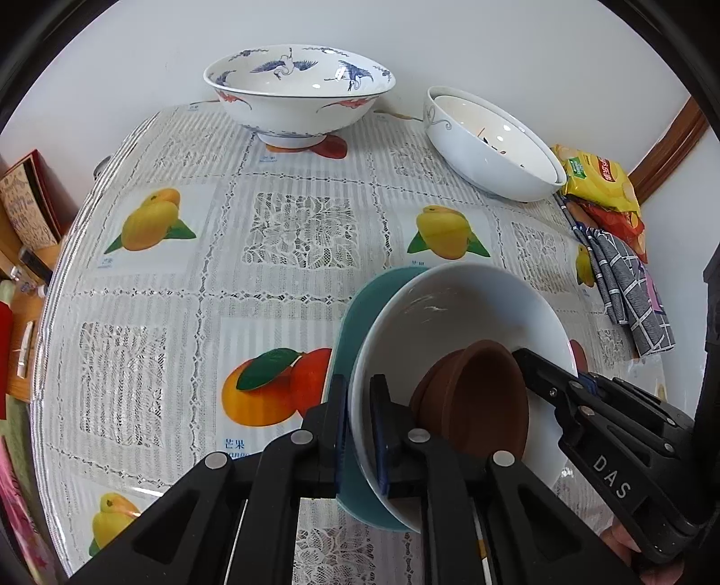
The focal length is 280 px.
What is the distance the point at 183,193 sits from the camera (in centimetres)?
18.5

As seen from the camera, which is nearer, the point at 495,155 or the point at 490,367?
the point at 490,367

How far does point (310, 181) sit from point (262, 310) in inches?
4.86

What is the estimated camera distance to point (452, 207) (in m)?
0.24

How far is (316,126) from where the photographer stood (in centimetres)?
18.6

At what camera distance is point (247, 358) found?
0.499 ft

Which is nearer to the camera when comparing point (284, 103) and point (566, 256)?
point (284, 103)

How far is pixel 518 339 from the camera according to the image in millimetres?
134

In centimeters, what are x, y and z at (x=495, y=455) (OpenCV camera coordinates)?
(4.1, 4.1, 6.6)

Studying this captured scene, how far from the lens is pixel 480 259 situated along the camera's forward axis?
22.3cm

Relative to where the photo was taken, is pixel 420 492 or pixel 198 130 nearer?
pixel 420 492

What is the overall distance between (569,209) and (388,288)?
39.2cm

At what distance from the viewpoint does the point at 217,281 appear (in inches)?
6.49

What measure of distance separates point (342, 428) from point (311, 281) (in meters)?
0.11

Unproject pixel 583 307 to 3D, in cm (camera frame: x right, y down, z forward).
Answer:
(26.7, -0.7, 24.4)

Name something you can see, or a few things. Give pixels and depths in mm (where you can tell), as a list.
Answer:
- grey checked cloth (630, 288)
- blue-crane patterned bowl (296, 104): 154 mm
- teal plate (360, 310): 135 mm
- white bowl (450, 310): 131 mm

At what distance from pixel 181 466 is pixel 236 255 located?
141 mm

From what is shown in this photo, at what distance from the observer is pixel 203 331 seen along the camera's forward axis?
151 mm
